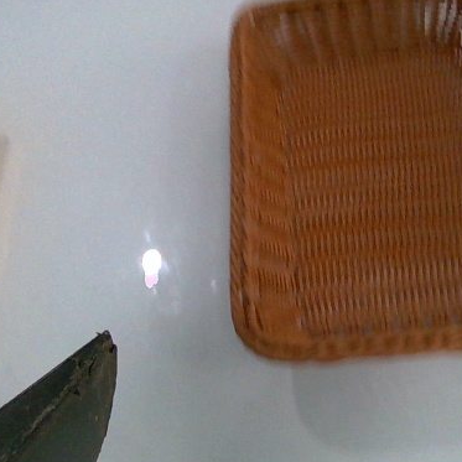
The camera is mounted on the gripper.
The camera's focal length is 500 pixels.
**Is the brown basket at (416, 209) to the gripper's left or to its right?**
right

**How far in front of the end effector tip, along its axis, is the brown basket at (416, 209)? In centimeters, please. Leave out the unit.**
28.1

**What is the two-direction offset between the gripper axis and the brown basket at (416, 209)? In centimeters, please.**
right 10.1, then down 10.7

